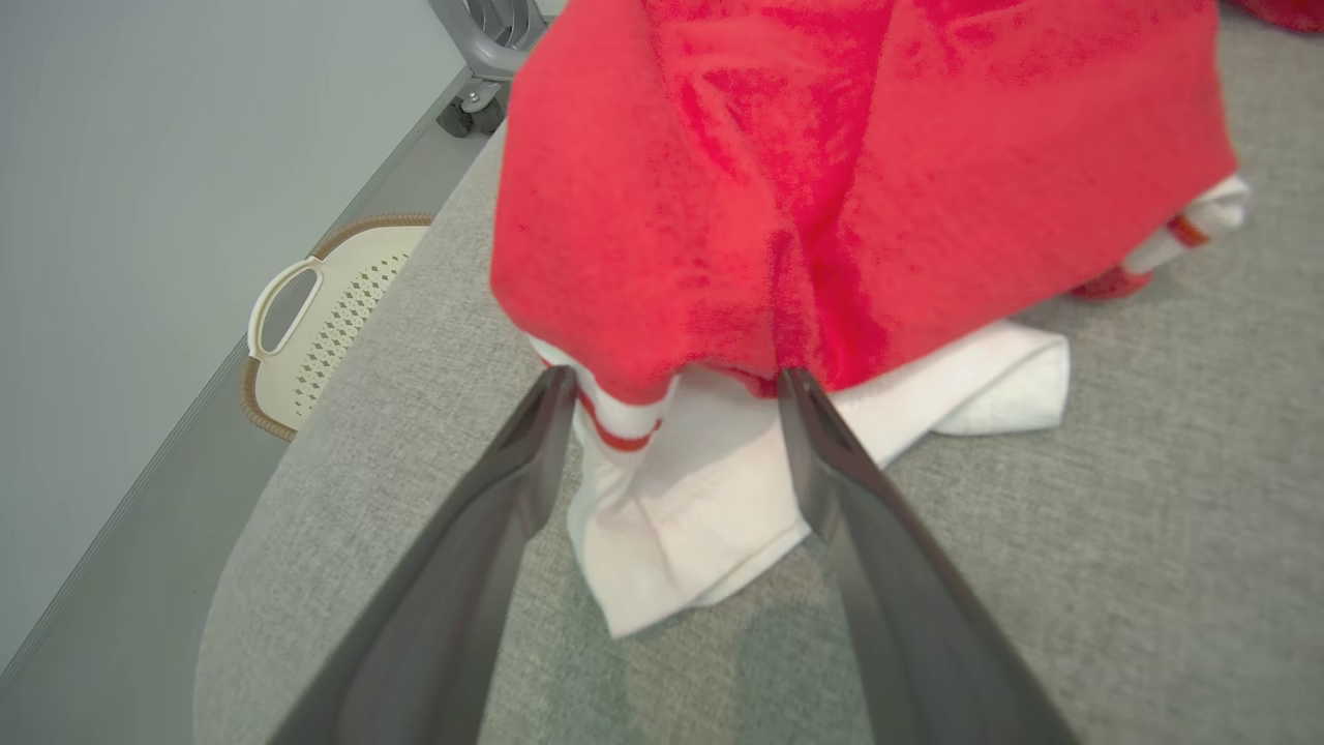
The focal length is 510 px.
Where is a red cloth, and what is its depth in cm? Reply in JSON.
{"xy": [815, 177], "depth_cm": 10.9}
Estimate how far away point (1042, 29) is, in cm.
9.8
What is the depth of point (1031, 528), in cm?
9.4
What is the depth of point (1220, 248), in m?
0.104
